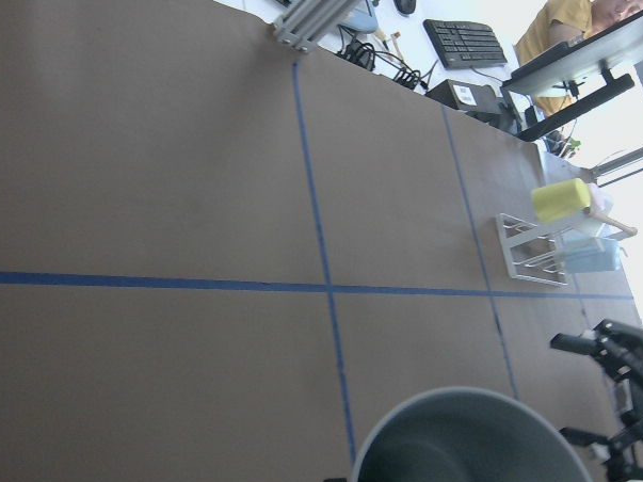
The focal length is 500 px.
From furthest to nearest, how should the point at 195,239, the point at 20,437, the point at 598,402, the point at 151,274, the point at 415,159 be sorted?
the point at 598,402, the point at 415,159, the point at 195,239, the point at 151,274, the point at 20,437

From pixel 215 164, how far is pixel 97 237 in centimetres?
16.9

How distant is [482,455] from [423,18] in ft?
4.361

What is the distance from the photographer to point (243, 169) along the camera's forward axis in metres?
0.597

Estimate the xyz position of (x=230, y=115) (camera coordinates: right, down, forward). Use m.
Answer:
(-0.112, -0.155, 0.613)

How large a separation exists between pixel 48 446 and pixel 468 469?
1.019ft

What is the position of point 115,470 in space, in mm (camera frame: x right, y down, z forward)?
(-166, 185, 396)

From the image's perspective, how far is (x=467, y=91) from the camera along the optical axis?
1211mm

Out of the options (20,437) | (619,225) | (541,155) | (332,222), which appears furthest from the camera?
(541,155)

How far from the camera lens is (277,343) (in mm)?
543

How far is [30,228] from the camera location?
1.363 feet

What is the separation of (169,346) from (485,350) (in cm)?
54.8

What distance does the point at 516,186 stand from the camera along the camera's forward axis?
3.678 ft

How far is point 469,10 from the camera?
5.295 feet

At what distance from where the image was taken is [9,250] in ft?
1.311

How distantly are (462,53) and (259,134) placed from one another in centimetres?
98.0

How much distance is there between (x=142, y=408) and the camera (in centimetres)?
42.6

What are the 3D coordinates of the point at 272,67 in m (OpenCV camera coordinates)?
(-0.069, -0.244, 0.697)

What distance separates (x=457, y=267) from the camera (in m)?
0.843

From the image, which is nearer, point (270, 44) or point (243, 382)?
point (243, 382)

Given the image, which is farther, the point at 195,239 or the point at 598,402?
the point at 598,402

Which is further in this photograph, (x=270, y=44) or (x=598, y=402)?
(x=598, y=402)

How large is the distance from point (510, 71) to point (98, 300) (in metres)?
1.614
